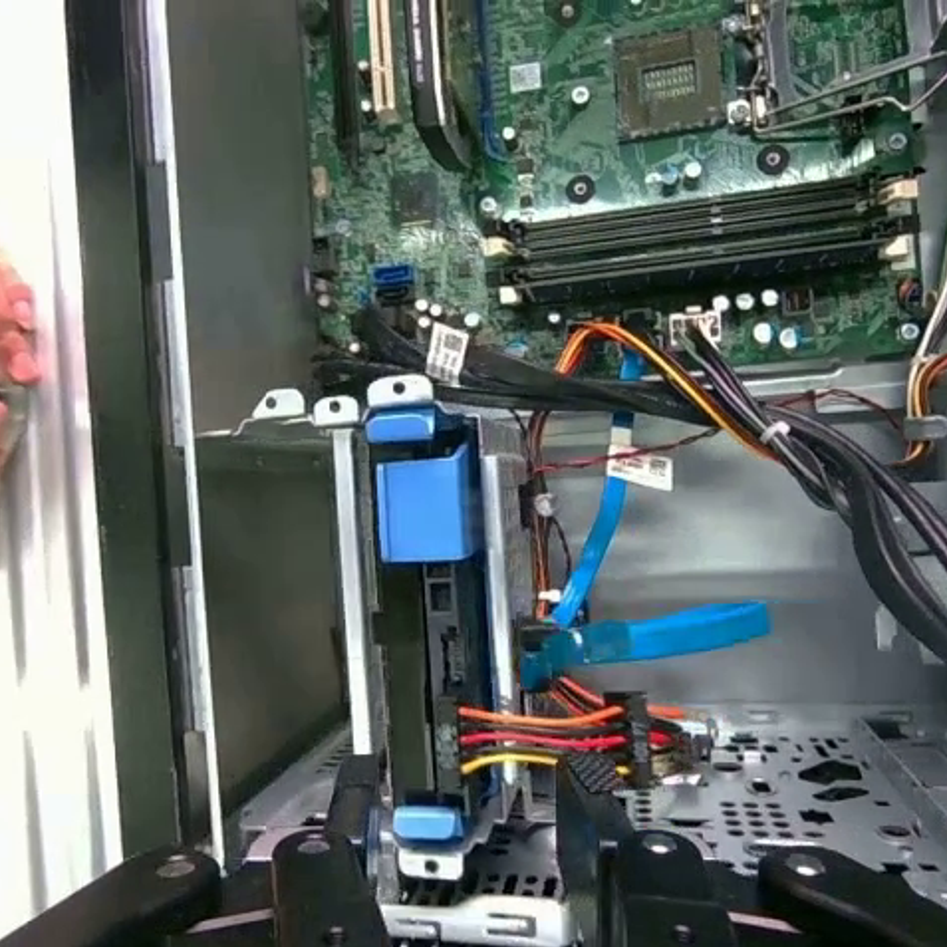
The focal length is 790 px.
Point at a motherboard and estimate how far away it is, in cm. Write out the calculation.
Location: (537, 167)
Endpoints: (310, 182), (916, 182)
Span in pixels = 916 - 310 = 606 px
Actual span ≈ 24.2 cm
Depth = focal length × actual span / span in pixels = 790 × 24.2 / 606 = 31.5 cm
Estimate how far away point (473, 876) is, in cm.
22.2
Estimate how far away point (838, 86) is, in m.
0.288
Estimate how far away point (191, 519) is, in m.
0.210
